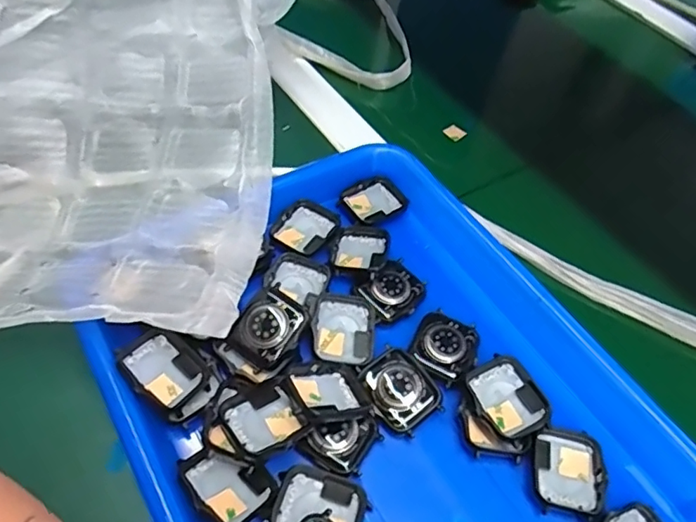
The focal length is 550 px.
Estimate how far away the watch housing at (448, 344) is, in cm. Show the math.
Endpoints: (414, 333), (475, 362)
Real size ≈ 4.0 cm
Apparent size = √((475 - 414)² + (362 - 333)²) = 68 px
Depth = focal length · real size / apparent size = 550 · 4.0 / 68 = 32.4 cm
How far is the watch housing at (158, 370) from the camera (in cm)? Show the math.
Endpoints: (138, 337), (188, 400)
Real size ≈ 4.4 cm
Apparent size = √((188 - 138)² + (400 - 337)²) = 80 px
Depth = focal length · real size / apparent size = 550 · 4.4 / 80 = 30.2 cm
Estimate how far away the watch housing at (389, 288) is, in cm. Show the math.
Endpoints: (373, 270), (410, 313)
Real size ≈ 3.6 cm
Apparent size = √((410 - 373)² + (313 - 270)²) = 57 px
Depth = focal length · real size / apparent size = 550 · 3.6 / 57 = 34.7 cm
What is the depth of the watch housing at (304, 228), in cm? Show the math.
Endpoints: (320, 205), (289, 249)
Real size ≈ 3.7 cm
Apparent size = √((320 - 289)² + (249 - 205)²) = 54 px
Depth = focal length · real size / apparent size = 550 · 3.7 / 54 = 37.7 cm
